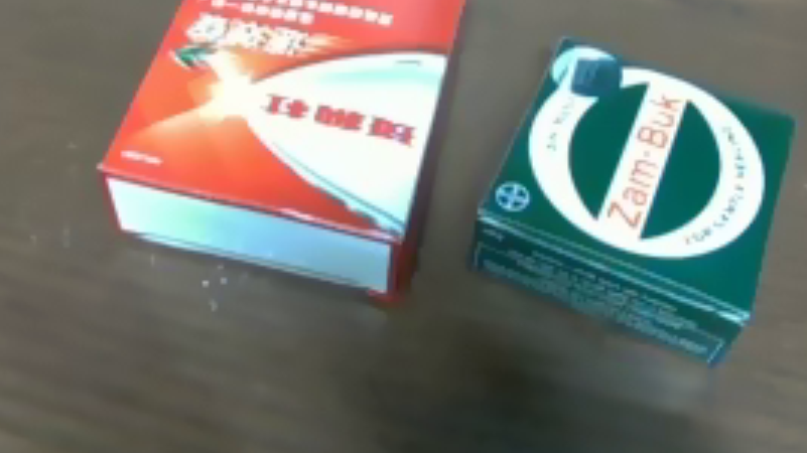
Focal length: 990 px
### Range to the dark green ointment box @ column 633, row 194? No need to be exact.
23 cm

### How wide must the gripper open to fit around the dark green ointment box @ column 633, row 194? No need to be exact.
6 cm

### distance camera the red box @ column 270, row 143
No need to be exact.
23 cm

